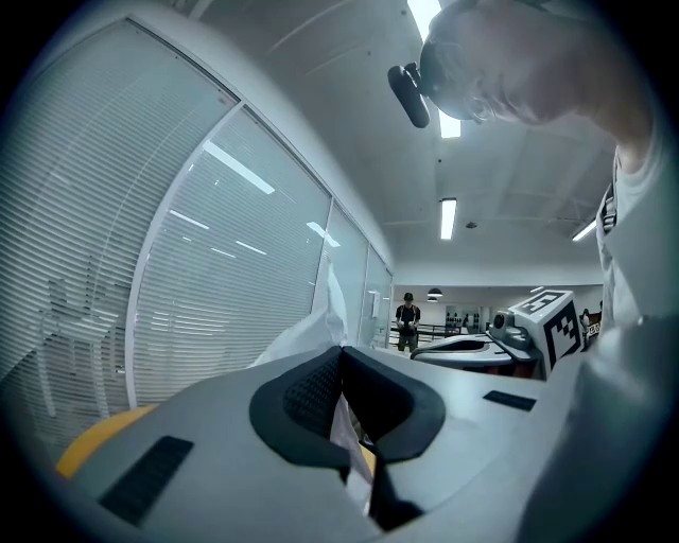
Q1. Estimate how far from the lens the spot at 466,245 is. Report lengths in meters. Number only.
A1. 3.29

Q2. between the spot at 360,297 and the spot at 193,264 which is further from camera
A2. spot at 360,297

Q3. How far into the scene is the spot at 293,304, counting from the camera in meters? Number only.
A3. 1.11

Q4. What is the direct line distance between the spot at 293,304 and the spot at 193,264 in meters? Number only.
A4. 0.68

Q5. I want the depth gap: how far behind the spot at 312,159 is the spot at 386,280 in meters? Number only.
A5. 2.06

Q6. Along the viewing direction, how far away is the spot at 343,270 in meters? Number only.
A6. 1.72

Q7. Find the real distance, not the image one, between the spot at 386,280 and the spot at 360,297. Report lengths in meters. Number only.
A7. 1.41

Q8. Can you measure the spot at 312,159 to the spot at 466,245 in meters? Number only.
A8. 3.95

